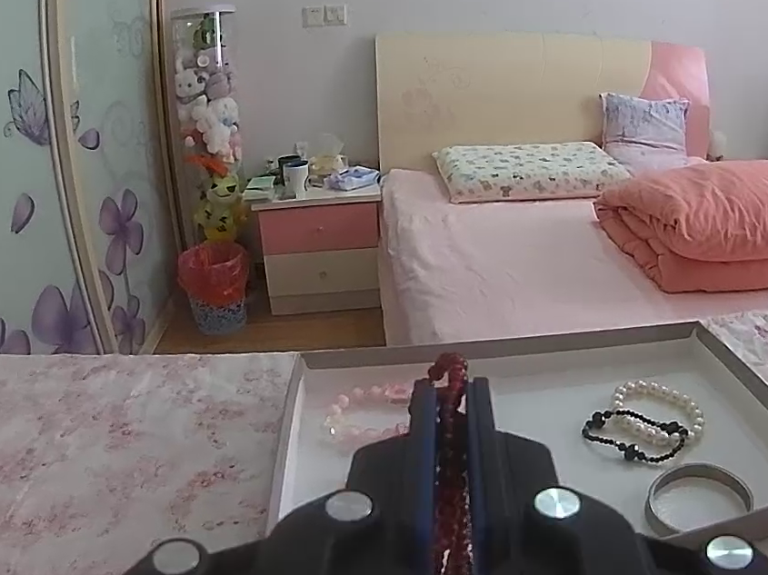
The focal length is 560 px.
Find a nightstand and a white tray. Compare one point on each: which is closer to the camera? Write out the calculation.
Nightstand: at (318, 243), depth ≈ 198.3 cm
White tray: at (545, 382), depth ≈ 41.2 cm
Depths: 41.2 < 198.3
Closer to the camera: white tray
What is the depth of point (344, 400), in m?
0.38
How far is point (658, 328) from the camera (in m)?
0.44
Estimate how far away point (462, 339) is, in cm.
108.4
